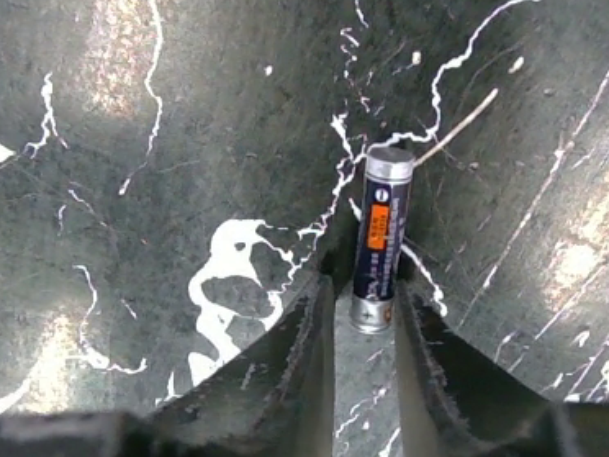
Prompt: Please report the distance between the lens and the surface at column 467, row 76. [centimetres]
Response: 12.7 cm

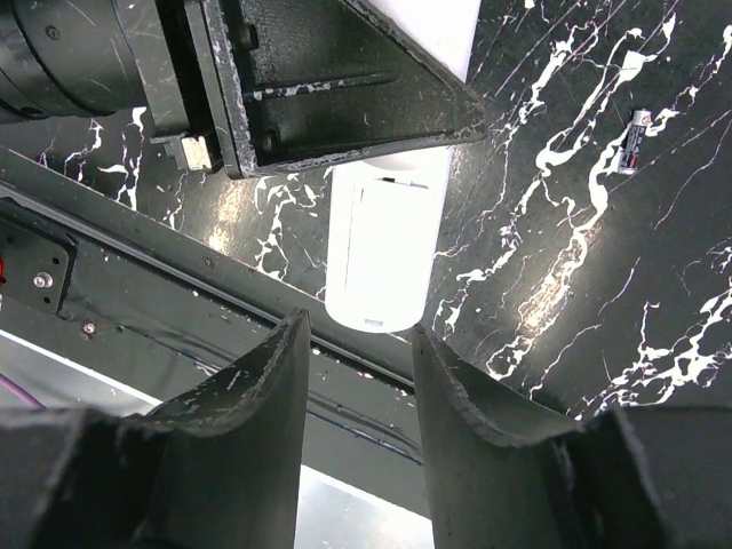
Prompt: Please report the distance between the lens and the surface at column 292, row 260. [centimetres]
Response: 36.2 cm

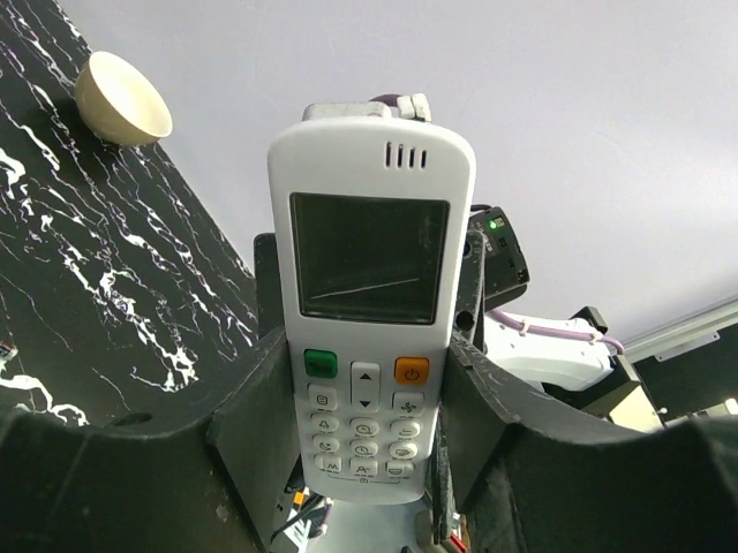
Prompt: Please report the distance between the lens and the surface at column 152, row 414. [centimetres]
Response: 7.8 cm

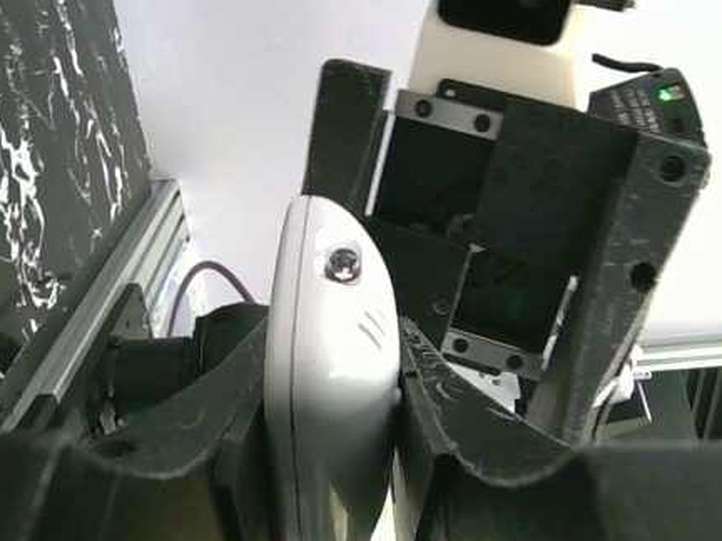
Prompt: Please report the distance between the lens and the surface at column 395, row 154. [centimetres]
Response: 22.6 cm

